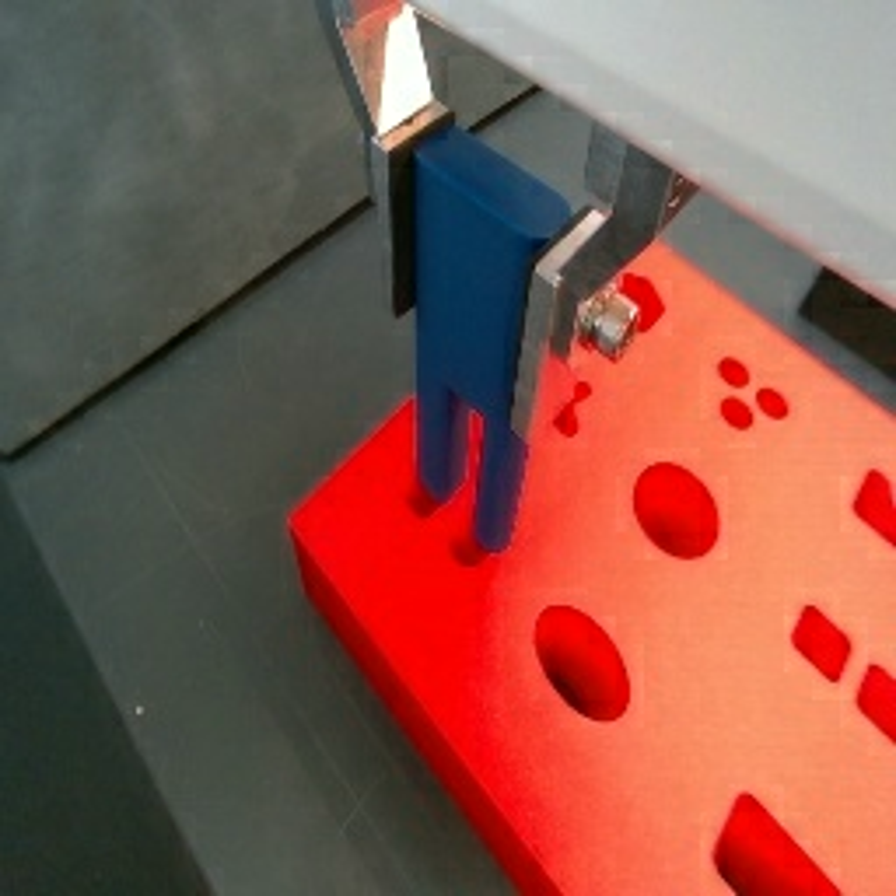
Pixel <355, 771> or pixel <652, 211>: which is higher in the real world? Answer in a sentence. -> The one that's higher is pixel <652, 211>.
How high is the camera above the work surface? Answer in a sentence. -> The camera is 23.7 cm above the work surface.
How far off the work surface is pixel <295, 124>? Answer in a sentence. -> Measured up from the work surface, pixel <295, 124> is at 4.5 cm.
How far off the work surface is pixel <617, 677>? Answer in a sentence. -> Measured up from the work surface, pixel <617, 677> is at 4.3 cm.
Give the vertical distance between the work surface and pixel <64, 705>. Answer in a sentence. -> Pixel <64, 705> is 0.0 cm above the work surface.
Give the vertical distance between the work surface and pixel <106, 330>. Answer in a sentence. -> Relative to the work surface, the height of pixel <106, 330> is 1.8 cm.
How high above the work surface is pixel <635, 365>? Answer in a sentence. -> Relative to the work surface, the height of pixel <635, 365> is 4.9 cm.
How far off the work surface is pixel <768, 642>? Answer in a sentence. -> Pixel <768, 642> is 4.9 cm above the work surface.
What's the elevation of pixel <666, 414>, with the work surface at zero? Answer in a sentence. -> Relative to the work surface, the height of pixel <666, 414> is 4.9 cm.
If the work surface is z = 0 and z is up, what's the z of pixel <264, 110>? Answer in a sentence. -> Measured up from the work surface, pixel <264, 110> is at 5.4 cm.
